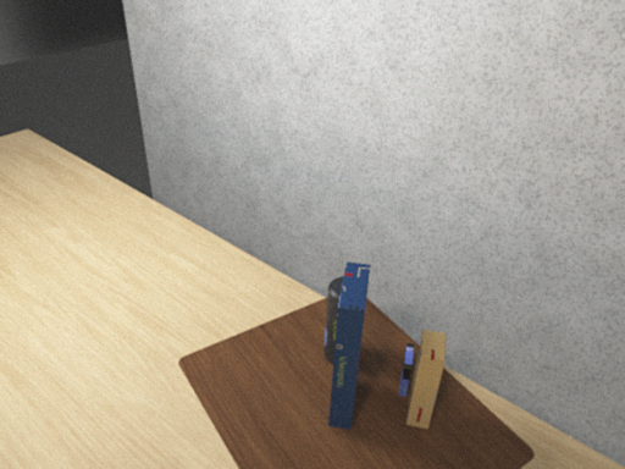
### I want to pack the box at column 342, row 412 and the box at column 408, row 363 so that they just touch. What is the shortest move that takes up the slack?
6.0 centimeters.

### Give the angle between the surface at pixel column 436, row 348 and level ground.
0 deg.

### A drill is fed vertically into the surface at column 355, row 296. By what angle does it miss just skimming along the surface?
90 deg.

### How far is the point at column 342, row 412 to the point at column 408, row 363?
10.9 centimeters.

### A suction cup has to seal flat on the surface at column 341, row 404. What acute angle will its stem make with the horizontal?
0 deg.

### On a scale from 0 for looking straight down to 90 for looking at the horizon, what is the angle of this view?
56 deg.

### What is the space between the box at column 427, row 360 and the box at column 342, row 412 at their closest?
7.2 centimeters.

